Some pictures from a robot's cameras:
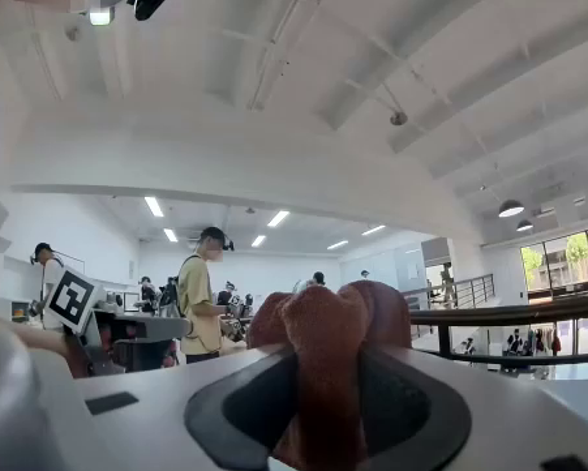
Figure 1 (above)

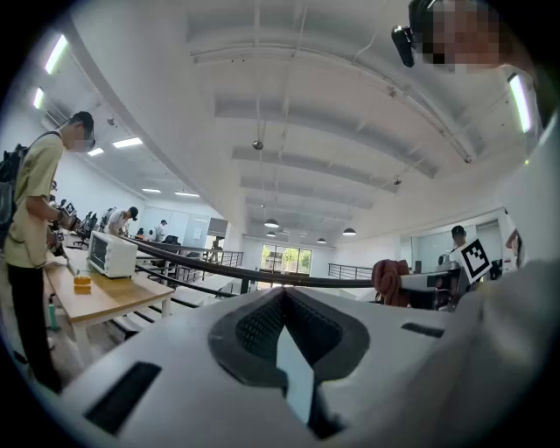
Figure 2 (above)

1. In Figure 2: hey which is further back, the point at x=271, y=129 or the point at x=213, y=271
point at x=271, y=129
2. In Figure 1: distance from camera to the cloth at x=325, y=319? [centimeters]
8.6
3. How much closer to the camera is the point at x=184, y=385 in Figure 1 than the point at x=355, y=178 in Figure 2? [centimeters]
352.8
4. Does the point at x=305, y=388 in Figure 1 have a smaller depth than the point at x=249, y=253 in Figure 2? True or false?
True.
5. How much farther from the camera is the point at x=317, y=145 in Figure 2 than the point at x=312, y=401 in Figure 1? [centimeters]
280.8
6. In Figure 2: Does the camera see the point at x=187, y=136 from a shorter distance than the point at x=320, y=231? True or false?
True.
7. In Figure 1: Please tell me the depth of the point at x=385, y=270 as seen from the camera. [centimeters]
566.4
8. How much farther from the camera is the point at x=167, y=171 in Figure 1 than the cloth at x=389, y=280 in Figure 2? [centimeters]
168.4
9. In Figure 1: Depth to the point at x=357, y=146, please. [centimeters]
312.5
